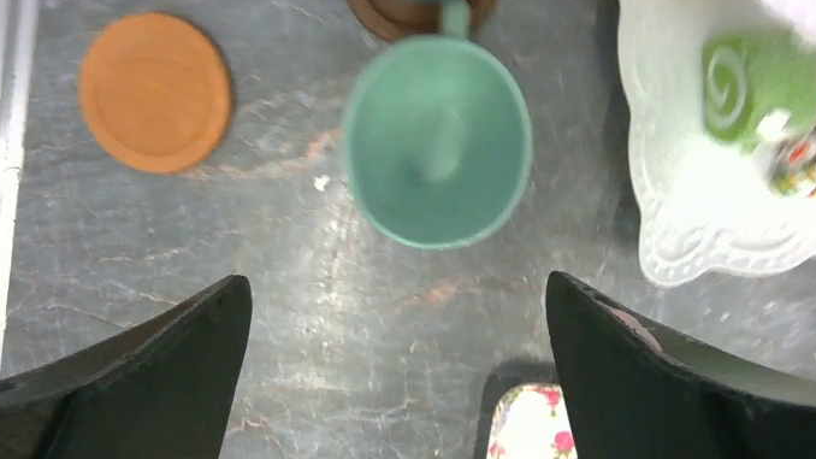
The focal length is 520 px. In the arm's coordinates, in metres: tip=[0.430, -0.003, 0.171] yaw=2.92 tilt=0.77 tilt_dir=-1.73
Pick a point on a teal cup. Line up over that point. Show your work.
Teal cup: pixel (436, 143)
Where the gripper would land: (409, 238)
Offset right in the picture ≈ 0.012 m
Offset up in the picture ≈ 0.045 m
Picture right, in the arm's axes = (cos(yaw), sin(yaw)) = (cos(2.92), sin(2.92)) = (-0.976, 0.220)
Picture up, in the arm's axes = (-sin(yaw), cos(yaw)) = (-0.220, -0.976)
Move = offset right * picture right + offset up * picture up = 0.012 * (-0.976, 0.220) + 0.045 * (-0.220, -0.976) = (-0.022, -0.041) m
Goal = tip + move = (0.430, -0.003) + (-0.022, -0.041) = (0.408, -0.044) m
Distance to move = sqrt((-0.022)^2 + (-0.041)^2) = 0.047 m
Already lined up (within 0.02 m)? 0.047 >= 0.02, so no
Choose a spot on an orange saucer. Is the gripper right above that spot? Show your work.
Orange saucer: pixel (155, 90)
Where the gripper would land: (409, 238)
Offset right in the picture ≈ -0.147 m
Offset up in the picture ≈ 0.076 m
Picture right, in the arm's axes = (cos(yaw), sin(yaw)) = (cos(2.92), sin(2.92)) = (-0.976, 0.220)
Picture up, in the arm's axes = (-sin(yaw), cos(yaw)) = (-0.220, -0.976)
Move = offset right * picture right + offset up * picture up = -0.147 * (-0.976, 0.220) + 0.076 * (-0.220, -0.976) = (0.127, -0.107) m
Goal = tip + move = (0.430, -0.003) + (0.127, -0.107) = (0.557, -0.110) m
Distance to move = sqrt(0.127^2 + (-0.107)^2) = 0.166 m
Lined up (within 0.02 m)? 0.166 >= 0.02, so no
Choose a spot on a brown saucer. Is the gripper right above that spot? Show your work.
Brown saucer: pixel (390, 11)
Where the gripper would land: (409, 238)
Offset right in the picture ≈ -0.012 m
Offset up in the picture ≈ 0.116 m
Picture right, in the arm's axes = (cos(yaw), sin(yaw)) = (cos(2.92), sin(2.92)) = (-0.976, 0.220)
Picture up, in the arm's axes = (-sin(yaw), cos(yaw)) = (-0.220, -0.976)
Move = offset right * picture right + offset up * picture up = -0.012 * (-0.976, 0.220) + 0.116 * (-0.220, -0.976) = (-0.014, -0.116) m
Goal = tip + move = (0.430, -0.003) + (-0.014, -0.116) = (0.416, -0.119) m
Distance to move = sqrt((-0.014)^2 + (-0.116)^2) = 0.117 m
Lined up (within 0.02 m)? 0.117 >= 0.02, so no
